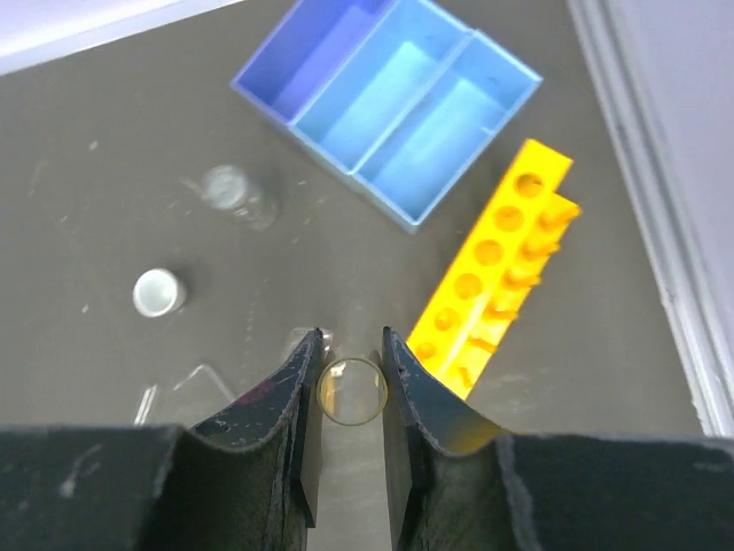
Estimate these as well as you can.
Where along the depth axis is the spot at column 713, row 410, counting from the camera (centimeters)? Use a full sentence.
The distance between the lens and the spot at column 713, row 410 is 43.0 centimetres.

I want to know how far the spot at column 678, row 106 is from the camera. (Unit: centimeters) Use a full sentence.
Relative to the camera, the spot at column 678, row 106 sits at a depth of 44.7 centimetres.

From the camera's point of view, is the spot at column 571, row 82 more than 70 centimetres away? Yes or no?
No

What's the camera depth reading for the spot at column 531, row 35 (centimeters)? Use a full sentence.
The distance between the camera and the spot at column 531, row 35 comes out to 46.9 centimetres.

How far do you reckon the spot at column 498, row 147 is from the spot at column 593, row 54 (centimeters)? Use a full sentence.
In the real scene, the spot at column 498, row 147 and the spot at column 593, row 54 are separated by 14.2 centimetres, point to point.

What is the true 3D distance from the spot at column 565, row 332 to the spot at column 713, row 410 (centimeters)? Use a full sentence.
The spot at column 713, row 410 lies at a distance from the spot at column 565, row 332 of about 16.1 centimetres.

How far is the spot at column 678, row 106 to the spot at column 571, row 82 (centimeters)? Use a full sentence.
The estimated distance from the spot at column 571, row 82 to the spot at column 678, row 106 is 10.7 centimetres.

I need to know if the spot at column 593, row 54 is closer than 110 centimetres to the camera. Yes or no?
Yes

